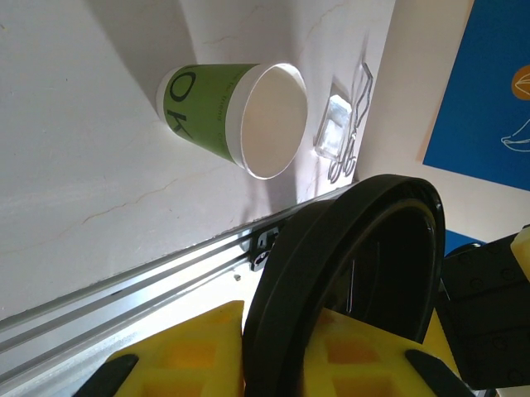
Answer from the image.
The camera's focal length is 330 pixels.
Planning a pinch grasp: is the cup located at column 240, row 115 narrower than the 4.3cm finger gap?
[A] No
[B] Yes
[A]
